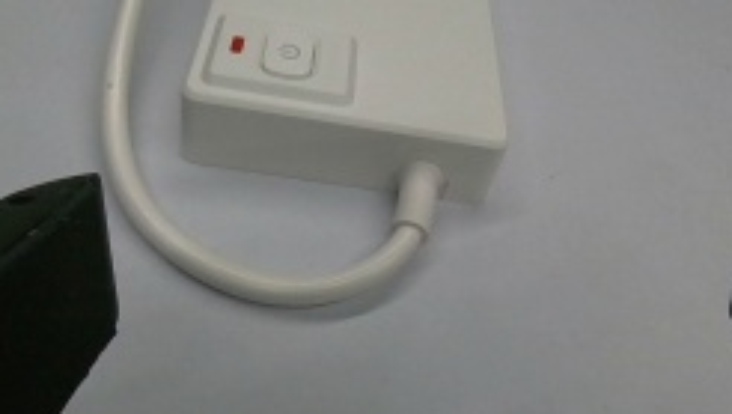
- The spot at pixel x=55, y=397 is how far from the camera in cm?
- Maybe 7.6 cm.
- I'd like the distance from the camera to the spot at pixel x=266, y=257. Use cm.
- The spot at pixel x=266, y=257 sits about 16.2 cm away.
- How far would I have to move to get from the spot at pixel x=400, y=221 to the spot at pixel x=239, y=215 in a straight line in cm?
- They're about 4.2 cm apart.
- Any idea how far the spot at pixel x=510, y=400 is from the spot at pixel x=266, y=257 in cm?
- About 6.8 cm apart.
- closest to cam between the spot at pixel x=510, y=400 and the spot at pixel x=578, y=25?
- The spot at pixel x=510, y=400 is nearer the lens.
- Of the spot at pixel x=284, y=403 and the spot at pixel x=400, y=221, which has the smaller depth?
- Looks like the spot at pixel x=284, y=403.
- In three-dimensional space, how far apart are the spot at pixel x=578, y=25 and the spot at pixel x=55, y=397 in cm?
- That's roughly 23.5 cm.
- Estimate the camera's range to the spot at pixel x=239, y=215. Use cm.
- I'd estimate 16.8 cm.
